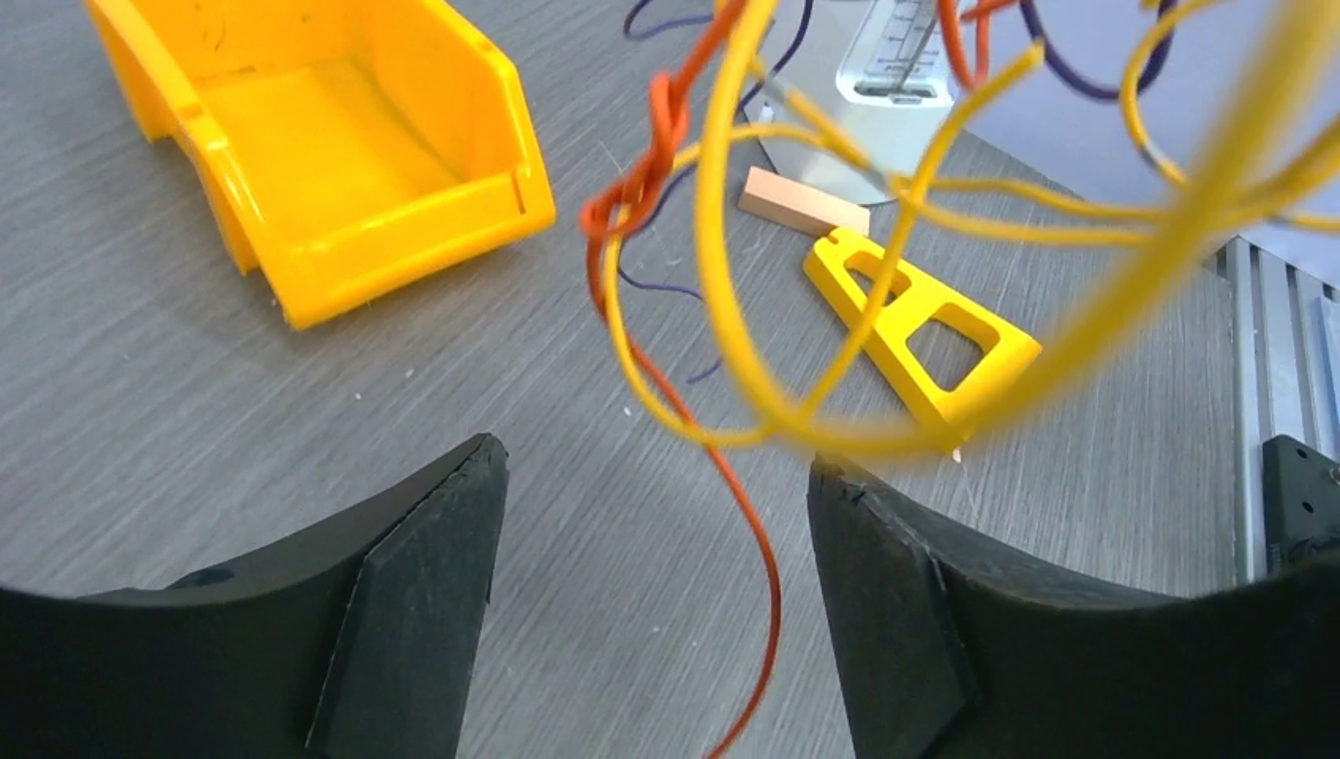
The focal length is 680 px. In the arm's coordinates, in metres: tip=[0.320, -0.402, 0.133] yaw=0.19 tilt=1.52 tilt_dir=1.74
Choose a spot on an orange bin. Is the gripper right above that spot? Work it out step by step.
Orange bin: at (337, 106)
Where the gripper would land: (582, 628)
Offset right in the image ≈ -0.147 m
Offset up in the image ≈ 0.248 m
Image right, in the arm's axes = (cos(yaw), sin(yaw)) = (cos(0.19), sin(0.19)) = (0.982, 0.189)
Image up, in the arm's axes = (-sin(yaw), cos(yaw)) = (-0.189, 0.982)
Move = offset right · image right + offset up · image up = -0.147 · (0.982, 0.189) + 0.248 · (-0.189, 0.982) = (-0.191, 0.216) m
Target = tip + move = (0.320, -0.402) + (-0.191, 0.216) = (0.129, -0.186) m
Distance to move = √((-0.191)² + 0.216²) = 0.288 m
Lined up (within 0.02 m)? 0.288 ≥ 0.02, so no
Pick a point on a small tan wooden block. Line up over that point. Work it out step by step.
Small tan wooden block: at (779, 198)
Where the gripper would land: (582, 628)
Offset right in the image ≈ 0.091 m
Offset up in the image ≈ 0.237 m
Image right, in the arm's axes = (cos(yaw), sin(yaw)) = (cos(0.19), sin(0.19)) = (0.982, 0.189)
Image up, in the arm's axes = (-sin(yaw), cos(yaw)) = (-0.189, 0.982)
Move = offset right · image right + offset up · image up = 0.091 · (0.982, 0.189) + 0.237 · (-0.189, 0.982) = (0.045, 0.250) m
Target = tip + move = (0.320, -0.402) + (0.045, 0.250) = (0.365, -0.152) m
Distance to move = √(0.045² + 0.250²) = 0.254 m
Lined up to begin with (within 0.02 m)? 0.254 ≥ 0.02, so no
